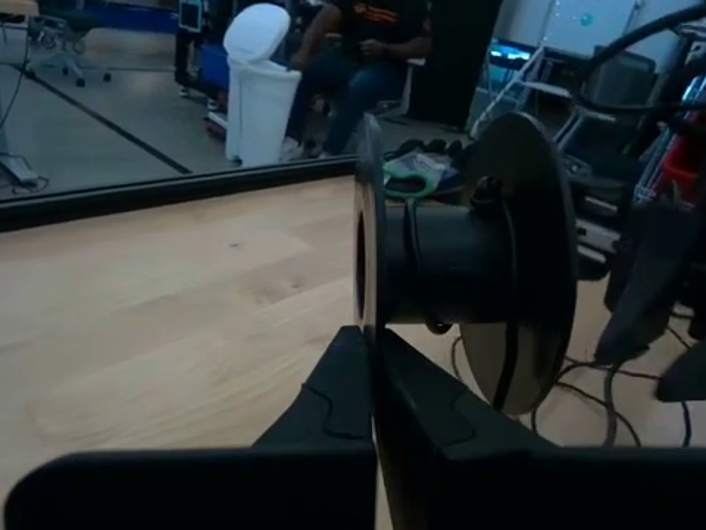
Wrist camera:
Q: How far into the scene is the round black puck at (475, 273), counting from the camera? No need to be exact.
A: about 12 cm
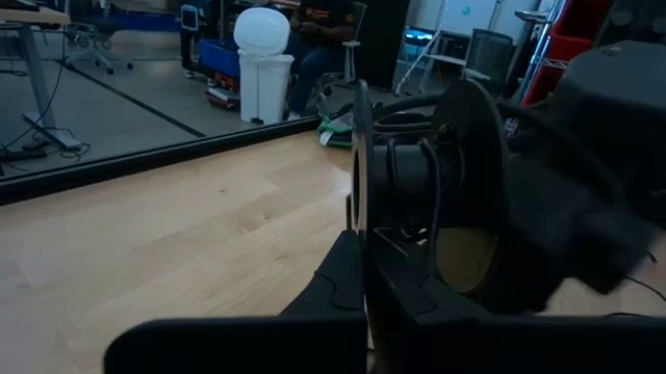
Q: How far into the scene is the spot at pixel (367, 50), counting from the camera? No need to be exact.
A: about 342 cm
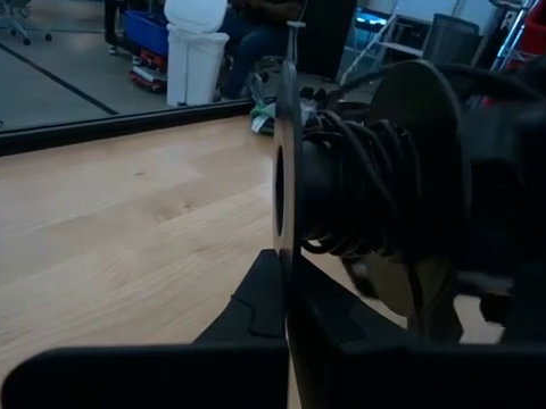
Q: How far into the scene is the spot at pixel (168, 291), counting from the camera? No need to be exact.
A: about 24 cm
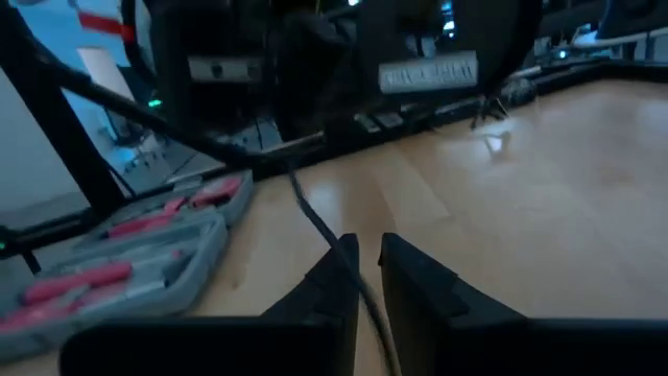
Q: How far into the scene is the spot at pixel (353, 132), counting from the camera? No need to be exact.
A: about 48 cm
